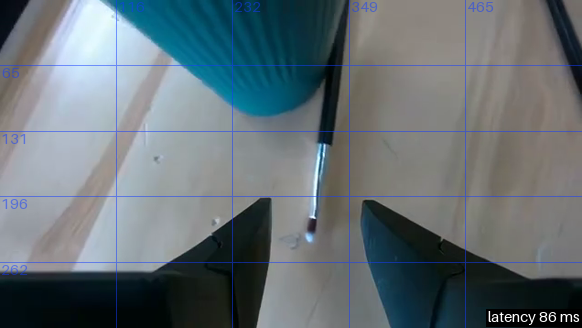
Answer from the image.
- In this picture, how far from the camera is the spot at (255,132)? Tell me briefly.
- Roughly 13.2 cm.
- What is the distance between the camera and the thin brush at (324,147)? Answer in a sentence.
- It's about 12.7 cm away.
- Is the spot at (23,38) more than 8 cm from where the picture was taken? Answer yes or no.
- Yes.
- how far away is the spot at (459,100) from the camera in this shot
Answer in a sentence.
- The depth is 12.4 cm.
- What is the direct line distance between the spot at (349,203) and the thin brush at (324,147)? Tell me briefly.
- Roughly 2.6 cm in a straight line.
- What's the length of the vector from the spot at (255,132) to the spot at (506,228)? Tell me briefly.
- Somewhere around 10.7 cm.
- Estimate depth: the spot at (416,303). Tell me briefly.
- Somewhere near 6.9 cm.
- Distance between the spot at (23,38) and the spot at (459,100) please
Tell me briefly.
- Estimated: 22.3 cm.
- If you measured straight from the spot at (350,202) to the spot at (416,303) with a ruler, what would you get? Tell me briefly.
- Estimated: 5.5 cm.
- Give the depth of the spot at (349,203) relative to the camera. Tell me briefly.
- 12.1 cm, roughly.
